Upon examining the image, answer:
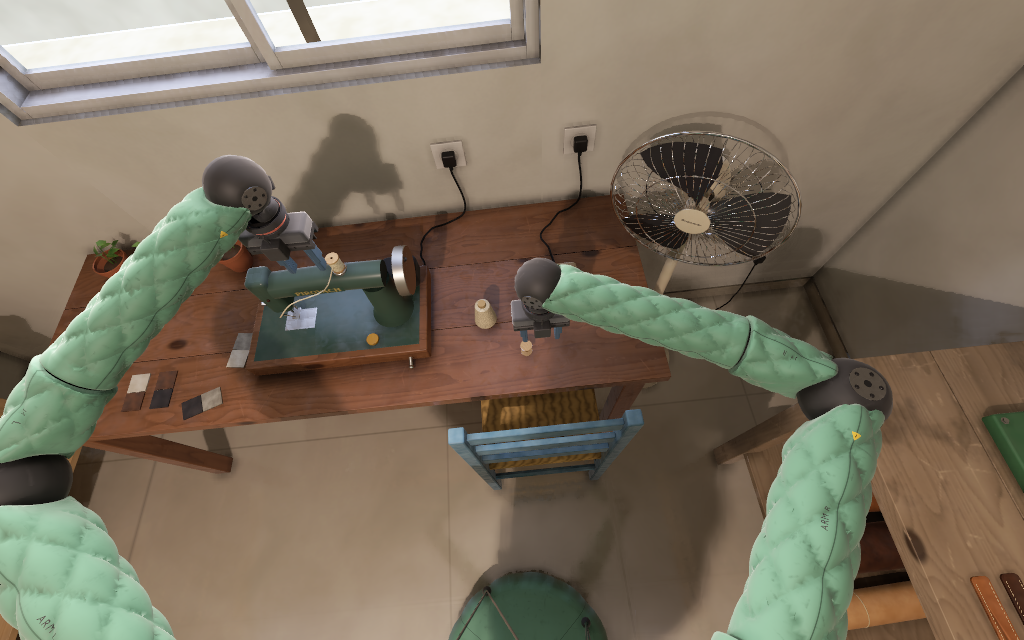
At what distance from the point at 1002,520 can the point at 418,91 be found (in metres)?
1.442

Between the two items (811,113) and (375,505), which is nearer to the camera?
(811,113)

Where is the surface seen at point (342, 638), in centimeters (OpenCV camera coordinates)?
(-58.9, 110.6, 154.1)

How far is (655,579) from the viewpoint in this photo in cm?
155.6

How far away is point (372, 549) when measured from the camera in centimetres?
166.0

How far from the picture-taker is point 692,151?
91.1cm

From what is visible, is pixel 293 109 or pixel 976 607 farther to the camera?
pixel 293 109

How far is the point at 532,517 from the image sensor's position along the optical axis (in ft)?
5.484

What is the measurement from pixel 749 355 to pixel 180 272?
32.72 inches

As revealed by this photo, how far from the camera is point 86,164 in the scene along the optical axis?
3.672ft

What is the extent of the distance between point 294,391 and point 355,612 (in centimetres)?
95.2

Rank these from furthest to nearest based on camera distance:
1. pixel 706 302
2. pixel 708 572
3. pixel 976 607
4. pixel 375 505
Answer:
pixel 706 302 > pixel 375 505 > pixel 708 572 > pixel 976 607

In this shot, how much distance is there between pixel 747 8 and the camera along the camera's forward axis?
0.920 metres

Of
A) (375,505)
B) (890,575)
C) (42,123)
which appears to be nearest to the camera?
(42,123)

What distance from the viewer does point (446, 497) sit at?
1.724 m

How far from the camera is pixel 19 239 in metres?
1.335

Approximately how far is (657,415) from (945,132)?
1.255m

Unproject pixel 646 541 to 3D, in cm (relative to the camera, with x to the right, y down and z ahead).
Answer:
(48.8, 80.4, 161.0)

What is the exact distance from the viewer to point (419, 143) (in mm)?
1151

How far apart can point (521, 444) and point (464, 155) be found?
30.09 inches

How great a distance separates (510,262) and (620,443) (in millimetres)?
575

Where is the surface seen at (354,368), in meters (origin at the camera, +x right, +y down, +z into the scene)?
(-0.414, 0.127, 1.166)

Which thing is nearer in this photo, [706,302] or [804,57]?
[804,57]
